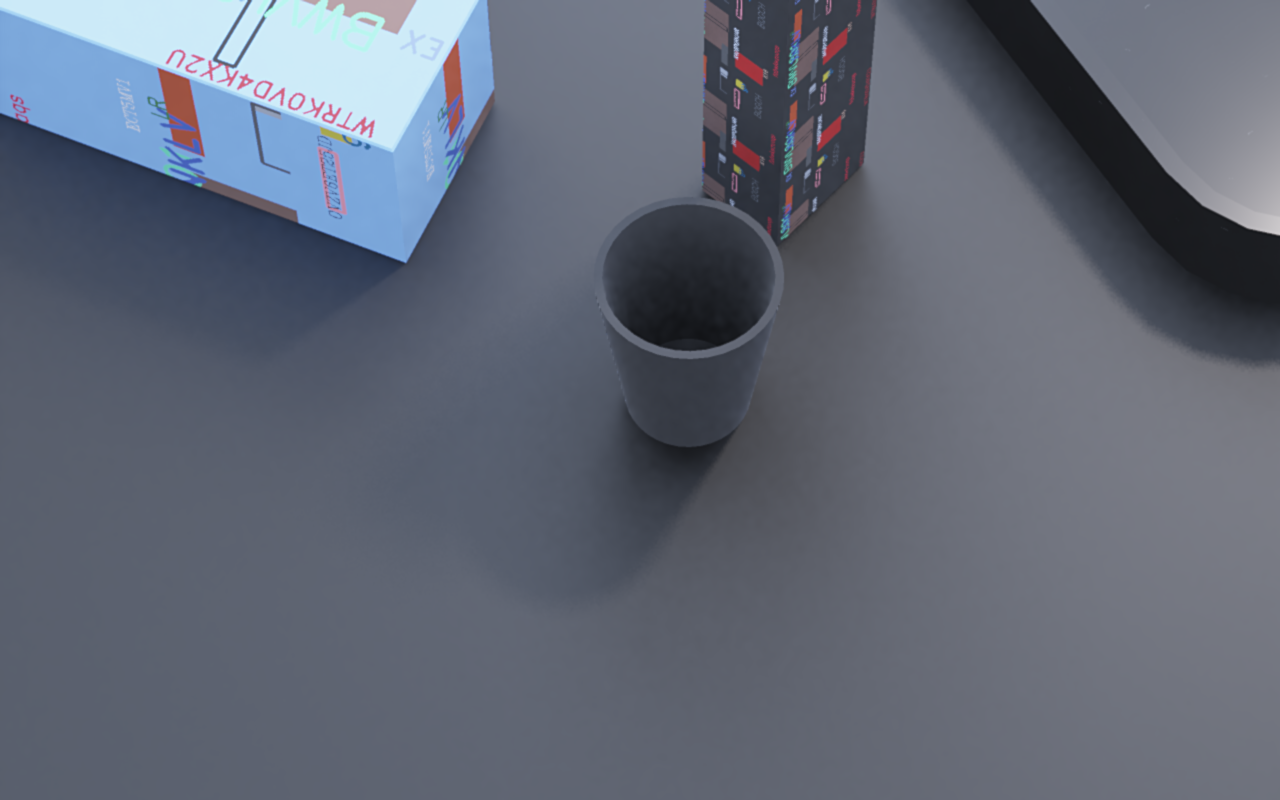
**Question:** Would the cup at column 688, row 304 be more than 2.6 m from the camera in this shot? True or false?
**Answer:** false

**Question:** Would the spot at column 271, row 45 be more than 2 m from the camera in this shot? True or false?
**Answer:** false

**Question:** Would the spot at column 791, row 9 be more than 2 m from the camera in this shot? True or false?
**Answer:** false

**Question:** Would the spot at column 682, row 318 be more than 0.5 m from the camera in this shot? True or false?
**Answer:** true

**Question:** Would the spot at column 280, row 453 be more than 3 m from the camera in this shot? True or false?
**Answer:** false

